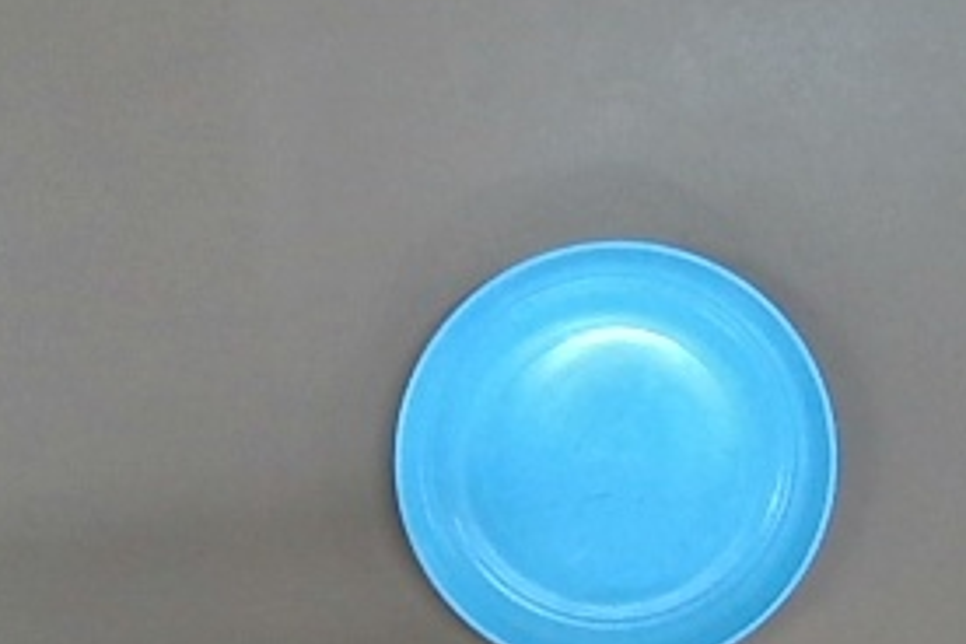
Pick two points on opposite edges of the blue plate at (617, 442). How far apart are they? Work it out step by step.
Actual span ≈ 19.6 cm
Edge pixels: (397, 460), (834, 460)
Apparent span = 834 - 397 = 437 px
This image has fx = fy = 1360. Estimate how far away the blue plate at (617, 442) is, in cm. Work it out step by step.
Depth = focal length · actual span / apparent span = 1360 · 19.6 / 437 = 61.0 cm
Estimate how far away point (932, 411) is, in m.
0.625
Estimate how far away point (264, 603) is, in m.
0.642
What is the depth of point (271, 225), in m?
0.620
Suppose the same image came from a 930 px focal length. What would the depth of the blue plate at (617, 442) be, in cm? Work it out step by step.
Depth = focal length · actual span / apparent span = 930 · 19.6 / 437 = 41.7 cm
